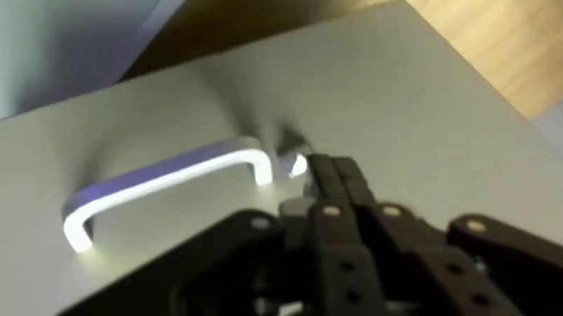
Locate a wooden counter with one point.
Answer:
[477, 10]

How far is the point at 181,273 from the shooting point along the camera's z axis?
0.100 metres

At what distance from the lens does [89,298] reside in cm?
9.2

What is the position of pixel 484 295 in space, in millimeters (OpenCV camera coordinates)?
(35, 24, 95)

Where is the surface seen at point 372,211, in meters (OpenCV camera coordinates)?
(0.023, 0.013, 0.133)

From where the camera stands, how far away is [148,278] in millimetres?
98

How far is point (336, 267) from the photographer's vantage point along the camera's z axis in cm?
9.9

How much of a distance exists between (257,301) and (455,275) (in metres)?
0.047

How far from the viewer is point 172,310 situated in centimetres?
9.1

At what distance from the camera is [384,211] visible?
131 millimetres

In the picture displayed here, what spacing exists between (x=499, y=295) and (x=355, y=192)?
0.053 meters

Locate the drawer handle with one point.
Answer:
(169, 181)

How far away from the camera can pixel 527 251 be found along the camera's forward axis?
0.384ft

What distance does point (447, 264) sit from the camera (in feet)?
0.340
